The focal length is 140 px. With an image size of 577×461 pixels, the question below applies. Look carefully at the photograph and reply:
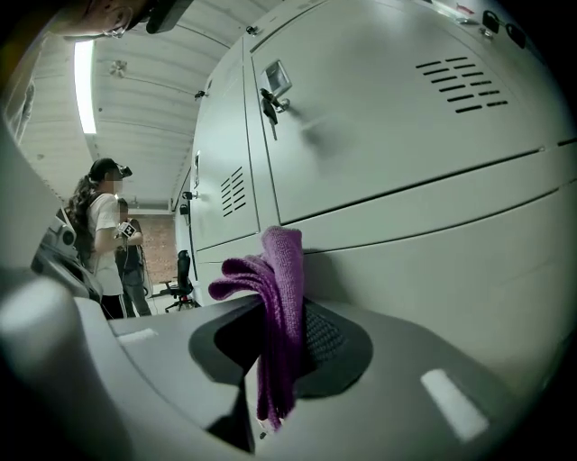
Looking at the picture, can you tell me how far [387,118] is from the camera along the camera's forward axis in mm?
72

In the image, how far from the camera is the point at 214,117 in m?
0.27

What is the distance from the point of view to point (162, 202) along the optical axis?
3332 millimetres

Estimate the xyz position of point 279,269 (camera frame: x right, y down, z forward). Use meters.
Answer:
(-0.006, 0.029, 0.094)

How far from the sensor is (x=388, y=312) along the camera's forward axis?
0.252 feet

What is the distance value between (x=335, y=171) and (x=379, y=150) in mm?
36

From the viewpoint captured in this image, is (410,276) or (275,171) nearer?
(410,276)

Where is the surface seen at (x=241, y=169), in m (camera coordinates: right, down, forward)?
(-0.067, -0.085, 0.182)

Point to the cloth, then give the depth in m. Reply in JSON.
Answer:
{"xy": [275, 315], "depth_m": 0.083}

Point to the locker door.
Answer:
[397, 117]

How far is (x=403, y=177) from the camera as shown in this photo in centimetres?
7.2

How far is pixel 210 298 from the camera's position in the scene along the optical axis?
0.893 feet

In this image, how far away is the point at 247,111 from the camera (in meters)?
0.18

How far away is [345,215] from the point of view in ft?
0.32

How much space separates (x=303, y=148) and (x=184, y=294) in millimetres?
2952

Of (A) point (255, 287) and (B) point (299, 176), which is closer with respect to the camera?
(A) point (255, 287)

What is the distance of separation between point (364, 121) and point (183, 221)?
422.2 centimetres

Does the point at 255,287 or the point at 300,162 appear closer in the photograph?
the point at 255,287

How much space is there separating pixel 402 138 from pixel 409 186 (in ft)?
0.12
